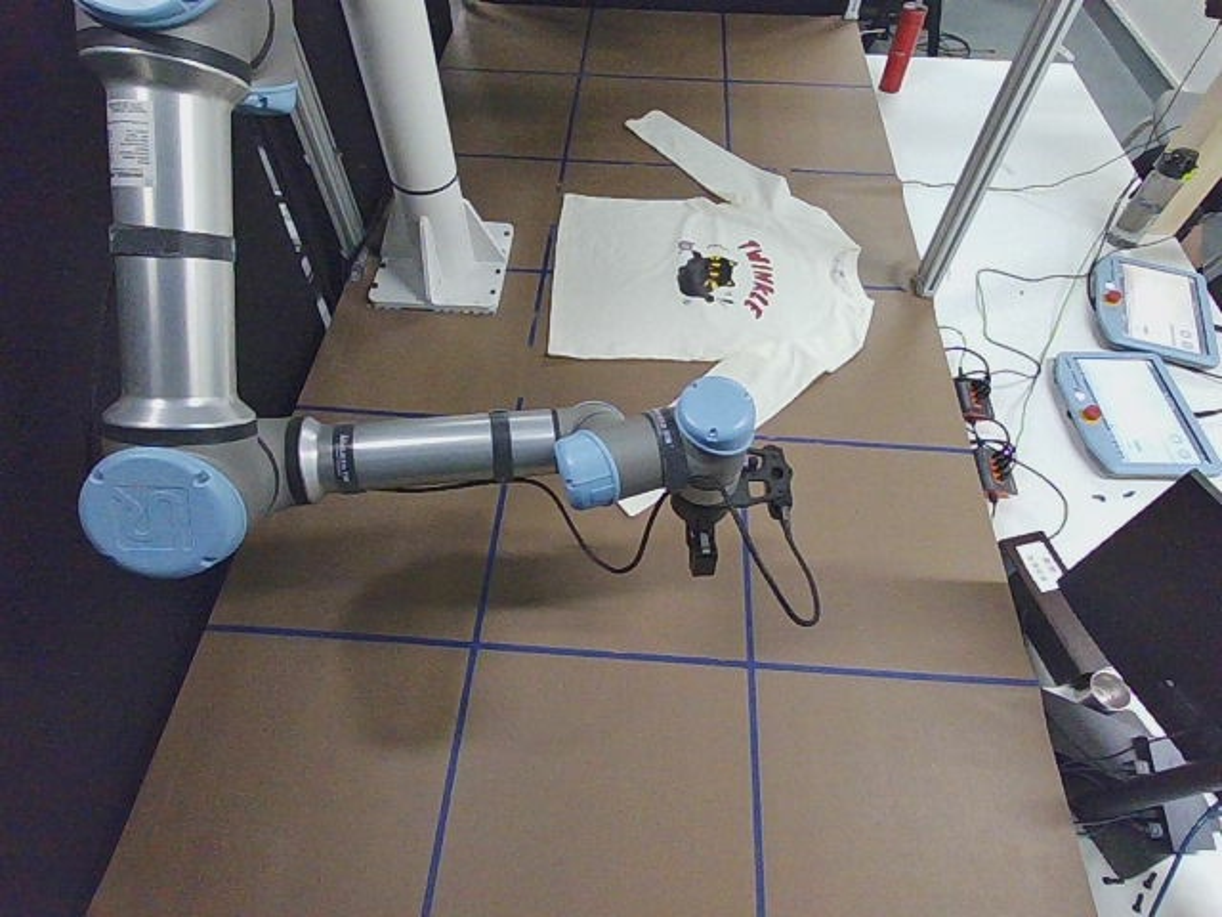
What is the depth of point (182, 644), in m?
1.05
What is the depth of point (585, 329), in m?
1.38
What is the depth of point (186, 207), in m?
0.55
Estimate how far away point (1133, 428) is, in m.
1.34
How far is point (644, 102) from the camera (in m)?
1.86
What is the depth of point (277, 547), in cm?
111.2
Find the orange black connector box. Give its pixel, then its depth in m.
(972, 392), 1.381 m
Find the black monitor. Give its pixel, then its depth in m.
(1152, 593), 0.863 m
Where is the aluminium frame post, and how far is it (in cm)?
(1039, 46), 103.5 cm
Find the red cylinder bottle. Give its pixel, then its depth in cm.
(907, 29), 195.0 cm
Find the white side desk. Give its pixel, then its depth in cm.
(1011, 281), 162.2 cm
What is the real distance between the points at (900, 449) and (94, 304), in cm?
118.8
